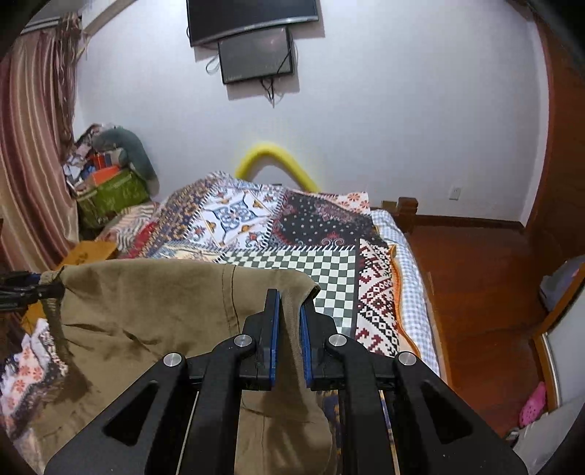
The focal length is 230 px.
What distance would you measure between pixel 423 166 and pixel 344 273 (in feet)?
3.971

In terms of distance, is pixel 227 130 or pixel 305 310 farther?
pixel 227 130

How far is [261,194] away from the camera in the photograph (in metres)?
0.593

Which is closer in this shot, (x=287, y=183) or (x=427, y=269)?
(x=427, y=269)

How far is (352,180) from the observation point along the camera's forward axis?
130.5cm

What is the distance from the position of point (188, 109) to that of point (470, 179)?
191.9cm

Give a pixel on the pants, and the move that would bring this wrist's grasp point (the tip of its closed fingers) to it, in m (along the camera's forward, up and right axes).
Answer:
(146, 311), offset (0.023, -0.019, -0.113)

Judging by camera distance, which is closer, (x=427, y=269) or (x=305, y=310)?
(x=305, y=310)

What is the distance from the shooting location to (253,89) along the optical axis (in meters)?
1.055

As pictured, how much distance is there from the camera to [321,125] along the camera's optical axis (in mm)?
1138

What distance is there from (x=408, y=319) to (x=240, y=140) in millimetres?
1279

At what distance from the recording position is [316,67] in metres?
0.929

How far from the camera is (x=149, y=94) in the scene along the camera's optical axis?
3.581 ft

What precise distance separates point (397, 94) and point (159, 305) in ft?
4.475

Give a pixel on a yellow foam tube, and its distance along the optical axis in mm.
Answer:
(266,149), 1245 mm

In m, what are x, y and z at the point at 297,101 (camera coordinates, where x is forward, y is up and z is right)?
(1.072, 0.774, 0.064)

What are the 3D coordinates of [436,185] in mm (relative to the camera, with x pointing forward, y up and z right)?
(1202, 374, 987)

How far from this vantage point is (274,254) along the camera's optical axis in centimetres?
43.4

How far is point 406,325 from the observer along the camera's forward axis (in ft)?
1.158
